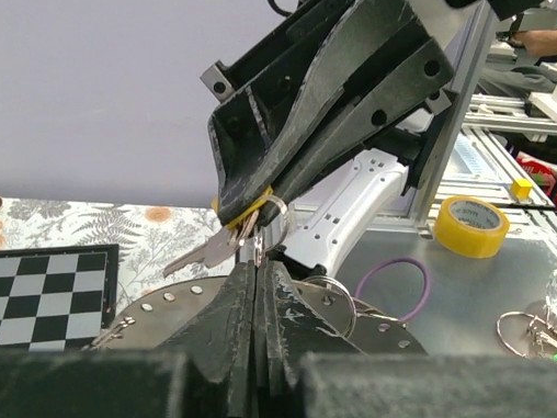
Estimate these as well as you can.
What does the tape roll seen at (470, 224) measure across?
About 10.3 cm.

Determine the distance from the tape roll seen at (470, 224) to the yellow tag seen at (261, 201).
It's about 66.5 cm.

Say the depth of the yellow tag seen at (261, 201).
Roughly 16.3 cm from the viewpoint.

